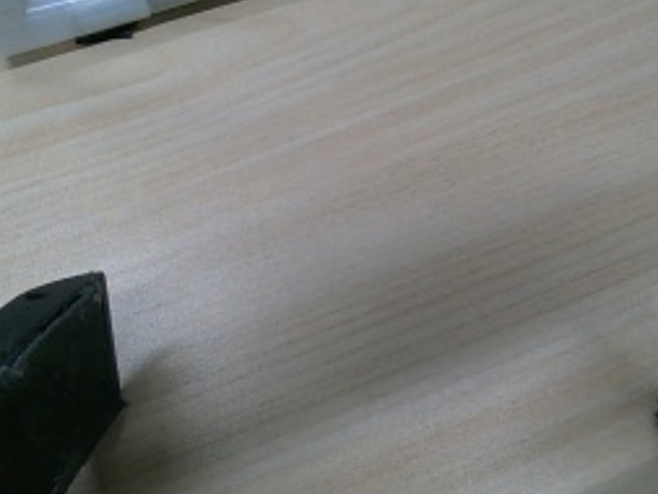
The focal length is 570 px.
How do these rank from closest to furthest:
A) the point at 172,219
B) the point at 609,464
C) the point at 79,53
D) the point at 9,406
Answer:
the point at 9,406 < the point at 609,464 < the point at 172,219 < the point at 79,53

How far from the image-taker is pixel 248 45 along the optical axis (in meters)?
0.141

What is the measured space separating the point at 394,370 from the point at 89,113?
9.1 centimetres

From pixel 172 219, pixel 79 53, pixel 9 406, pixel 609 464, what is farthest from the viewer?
pixel 79 53

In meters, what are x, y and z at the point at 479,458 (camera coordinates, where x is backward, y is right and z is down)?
(-0.097, 0.027, 0.037)

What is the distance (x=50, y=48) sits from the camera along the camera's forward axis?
0.141 meters

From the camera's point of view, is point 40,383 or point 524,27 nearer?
point 40,383

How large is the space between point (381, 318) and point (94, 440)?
5.4cm

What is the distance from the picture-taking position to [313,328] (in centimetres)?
10.9

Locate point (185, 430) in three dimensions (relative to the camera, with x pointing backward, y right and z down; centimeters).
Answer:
(-10.0, -2.6, 3.3)

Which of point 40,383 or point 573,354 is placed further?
point 573,354

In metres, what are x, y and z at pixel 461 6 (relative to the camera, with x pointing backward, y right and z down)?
(-0.147, 0.034, -0.062)

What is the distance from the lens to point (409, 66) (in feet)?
0.454

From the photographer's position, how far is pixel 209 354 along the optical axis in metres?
0.107

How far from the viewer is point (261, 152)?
0.127m

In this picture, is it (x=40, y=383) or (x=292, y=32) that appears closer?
(x=40, y=383)

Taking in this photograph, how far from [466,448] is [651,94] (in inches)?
3.79

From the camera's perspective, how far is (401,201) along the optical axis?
0.398 ft

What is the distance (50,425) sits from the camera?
71 mm

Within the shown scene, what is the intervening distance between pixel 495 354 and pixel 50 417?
0.247ft

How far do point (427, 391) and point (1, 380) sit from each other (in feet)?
0.226

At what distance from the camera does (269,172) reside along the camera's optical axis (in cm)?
12.5
